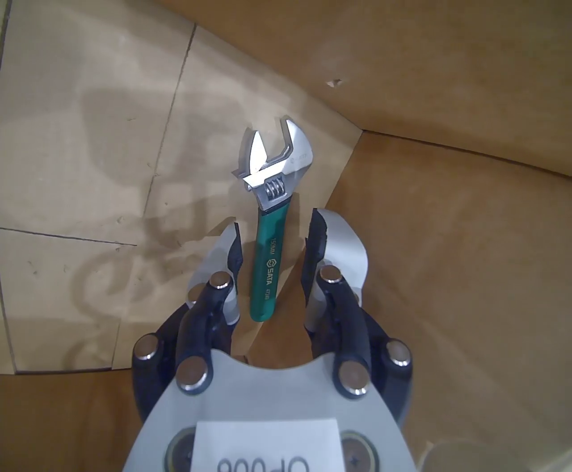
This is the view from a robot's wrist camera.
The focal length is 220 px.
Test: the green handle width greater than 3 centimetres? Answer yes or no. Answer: no
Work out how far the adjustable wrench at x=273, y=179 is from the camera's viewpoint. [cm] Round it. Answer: 12 centimetres
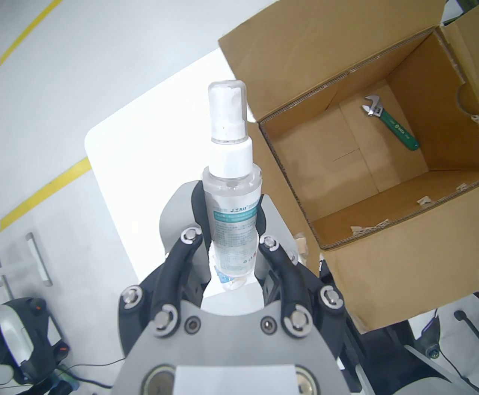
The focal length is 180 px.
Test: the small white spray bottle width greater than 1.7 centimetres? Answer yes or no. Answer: yes
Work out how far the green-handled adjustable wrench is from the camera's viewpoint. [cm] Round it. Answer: 38 centimetres
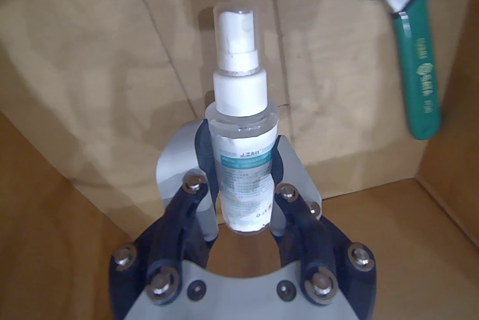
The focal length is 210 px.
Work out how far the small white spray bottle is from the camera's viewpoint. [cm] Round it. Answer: 11 centimetres
